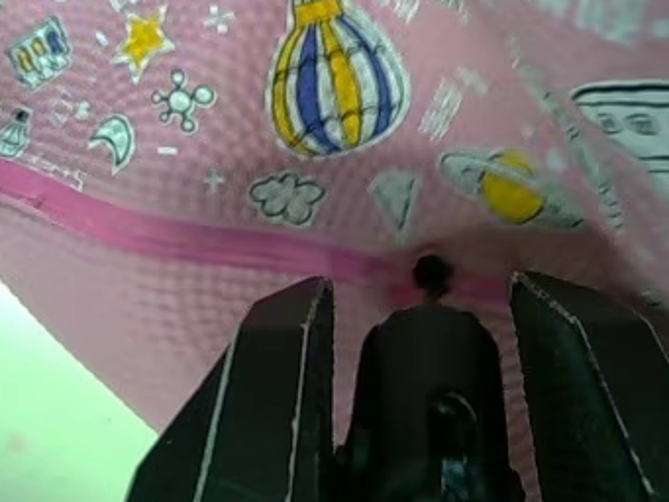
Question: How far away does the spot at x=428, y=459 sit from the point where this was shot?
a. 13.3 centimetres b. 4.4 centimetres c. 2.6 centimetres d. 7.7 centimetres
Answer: d

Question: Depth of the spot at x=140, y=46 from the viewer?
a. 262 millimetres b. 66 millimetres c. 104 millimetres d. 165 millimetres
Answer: c

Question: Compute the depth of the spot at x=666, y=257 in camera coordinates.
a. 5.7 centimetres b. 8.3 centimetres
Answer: b

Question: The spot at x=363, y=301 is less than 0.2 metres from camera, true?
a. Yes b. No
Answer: a

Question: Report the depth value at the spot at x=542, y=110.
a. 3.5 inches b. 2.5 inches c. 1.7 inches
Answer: a

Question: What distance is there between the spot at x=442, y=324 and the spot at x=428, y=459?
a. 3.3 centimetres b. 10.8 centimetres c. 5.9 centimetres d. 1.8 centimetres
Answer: d

